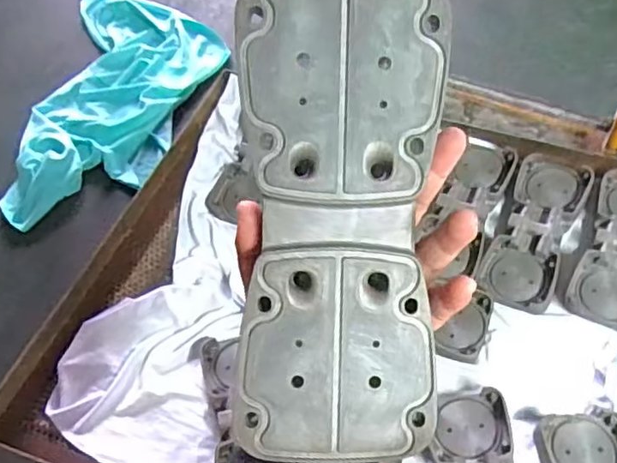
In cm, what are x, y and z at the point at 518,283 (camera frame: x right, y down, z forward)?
(29.1, 7.2, 82.5)

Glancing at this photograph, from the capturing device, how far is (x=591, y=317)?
0.767 meters

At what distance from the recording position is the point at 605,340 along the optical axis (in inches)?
29.60

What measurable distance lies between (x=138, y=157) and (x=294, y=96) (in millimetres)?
991

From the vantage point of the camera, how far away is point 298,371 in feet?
0.979

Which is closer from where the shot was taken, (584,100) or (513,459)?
(513,459)

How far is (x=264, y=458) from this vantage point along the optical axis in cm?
30.3

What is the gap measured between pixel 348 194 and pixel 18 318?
947 millimetres

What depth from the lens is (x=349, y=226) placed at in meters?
0.302

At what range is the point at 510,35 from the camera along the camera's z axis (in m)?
1.281

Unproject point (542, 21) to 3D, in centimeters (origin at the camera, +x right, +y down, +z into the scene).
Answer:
(48.5, -43.0, 126.0)

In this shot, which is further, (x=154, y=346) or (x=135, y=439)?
(x=154, y=346)

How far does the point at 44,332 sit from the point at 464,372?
55.4 cm

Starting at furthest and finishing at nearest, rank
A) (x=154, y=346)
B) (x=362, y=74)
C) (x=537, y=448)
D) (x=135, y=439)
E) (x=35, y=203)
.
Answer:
(x=35, y=203) → (x=154, y=346) → (x=135, y=439) → (x=537, y=448) → (x=362, y=74)

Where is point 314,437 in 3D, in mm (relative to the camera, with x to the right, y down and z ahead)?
(3, 103, 300)

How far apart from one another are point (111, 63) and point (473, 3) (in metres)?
0.770

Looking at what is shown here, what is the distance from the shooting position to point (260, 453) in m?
0.302

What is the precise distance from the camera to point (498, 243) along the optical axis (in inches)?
33.38

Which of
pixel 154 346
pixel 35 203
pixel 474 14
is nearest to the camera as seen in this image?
pixel 154 346

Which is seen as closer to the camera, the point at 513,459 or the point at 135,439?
the point at 513,459

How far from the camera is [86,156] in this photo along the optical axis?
1.216 meters

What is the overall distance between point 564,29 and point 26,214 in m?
1.110

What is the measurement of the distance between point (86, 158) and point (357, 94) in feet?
3.362
